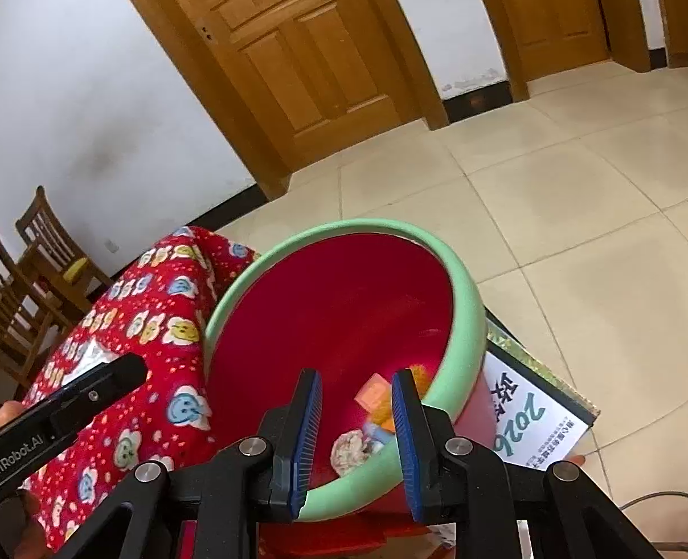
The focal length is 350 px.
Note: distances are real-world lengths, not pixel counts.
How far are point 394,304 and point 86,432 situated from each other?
1.130 feet

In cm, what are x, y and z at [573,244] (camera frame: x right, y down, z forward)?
(59.8, -9.5, 77.6)

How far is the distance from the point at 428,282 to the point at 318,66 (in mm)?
1603

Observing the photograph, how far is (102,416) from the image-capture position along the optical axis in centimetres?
25.3

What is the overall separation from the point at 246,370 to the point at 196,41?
1688mm

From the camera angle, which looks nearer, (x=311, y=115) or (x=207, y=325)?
(x=207, y=325)

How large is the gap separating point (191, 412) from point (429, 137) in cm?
155.9

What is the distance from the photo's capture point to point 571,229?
2.651 feet

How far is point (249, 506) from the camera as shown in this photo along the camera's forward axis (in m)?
0.06

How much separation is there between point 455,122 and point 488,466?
5.542ft

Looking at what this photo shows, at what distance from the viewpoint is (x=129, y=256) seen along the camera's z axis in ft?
6.50

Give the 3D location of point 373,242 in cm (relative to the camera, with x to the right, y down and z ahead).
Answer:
(2.6, -3.2, 30.2)

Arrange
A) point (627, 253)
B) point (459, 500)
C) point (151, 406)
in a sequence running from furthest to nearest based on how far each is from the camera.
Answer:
point (627, 253) → point (151, 406) → point (459, 500)

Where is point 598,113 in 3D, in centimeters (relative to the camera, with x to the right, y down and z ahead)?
(106.9, -72.1, 107.8)

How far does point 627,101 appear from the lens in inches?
40.97

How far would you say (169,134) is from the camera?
148.5cm

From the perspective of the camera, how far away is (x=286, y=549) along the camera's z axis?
19.0cm

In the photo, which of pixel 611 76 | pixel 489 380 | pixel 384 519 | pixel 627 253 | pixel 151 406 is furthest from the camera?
pixel 611 76

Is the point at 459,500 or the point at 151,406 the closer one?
the point at 459,500

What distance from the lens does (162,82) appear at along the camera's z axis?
4.242ft

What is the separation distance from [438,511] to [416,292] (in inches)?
10.56

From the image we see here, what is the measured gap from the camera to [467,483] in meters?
0.06
